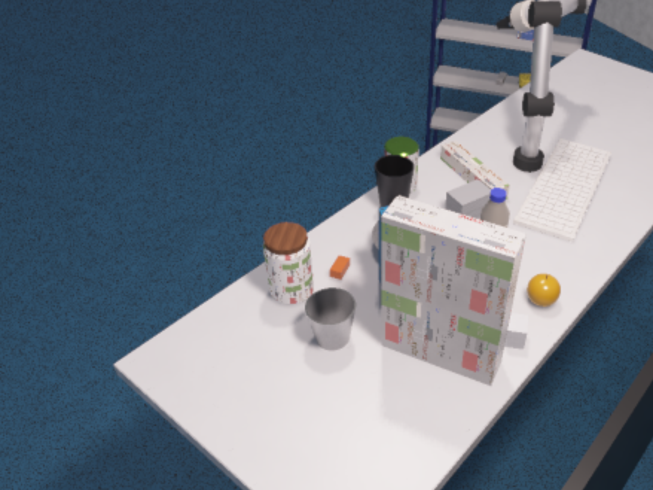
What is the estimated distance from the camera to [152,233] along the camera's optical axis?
9.061ft

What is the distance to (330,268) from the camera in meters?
1.23

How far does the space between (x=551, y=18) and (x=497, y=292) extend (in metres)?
0.70

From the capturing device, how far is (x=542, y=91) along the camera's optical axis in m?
1.35

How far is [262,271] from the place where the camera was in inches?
49.85

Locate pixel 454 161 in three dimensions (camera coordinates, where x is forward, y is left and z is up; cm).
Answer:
(146.1, -29.7, 19.3)

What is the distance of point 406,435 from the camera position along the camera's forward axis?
97.8cm

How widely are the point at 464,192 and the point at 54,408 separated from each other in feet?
4.98

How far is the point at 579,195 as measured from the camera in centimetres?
136.4

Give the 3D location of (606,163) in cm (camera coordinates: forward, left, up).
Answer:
(145.2, -66.2, 19.5)

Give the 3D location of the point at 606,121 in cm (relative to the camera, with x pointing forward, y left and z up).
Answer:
(161.3, -73.6, 32.7)

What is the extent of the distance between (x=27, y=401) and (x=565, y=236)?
1747 millimetres

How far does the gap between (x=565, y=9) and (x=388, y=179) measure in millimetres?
567

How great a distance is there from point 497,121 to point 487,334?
0.84m

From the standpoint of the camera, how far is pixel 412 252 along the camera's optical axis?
93.2cm

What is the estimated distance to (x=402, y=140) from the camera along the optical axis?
4.542 ft

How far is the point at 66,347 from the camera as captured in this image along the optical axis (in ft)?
7.66
